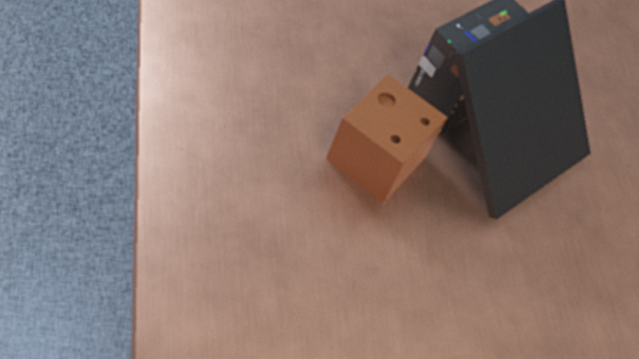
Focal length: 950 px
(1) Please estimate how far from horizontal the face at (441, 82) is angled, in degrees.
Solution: 90
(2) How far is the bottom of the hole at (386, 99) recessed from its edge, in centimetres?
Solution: 0.6
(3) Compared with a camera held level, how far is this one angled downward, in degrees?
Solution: 54
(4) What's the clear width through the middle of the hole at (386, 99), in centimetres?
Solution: 1.7
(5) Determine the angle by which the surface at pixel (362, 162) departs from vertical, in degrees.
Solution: 0
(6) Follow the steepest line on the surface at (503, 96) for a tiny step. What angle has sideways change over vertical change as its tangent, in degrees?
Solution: 42
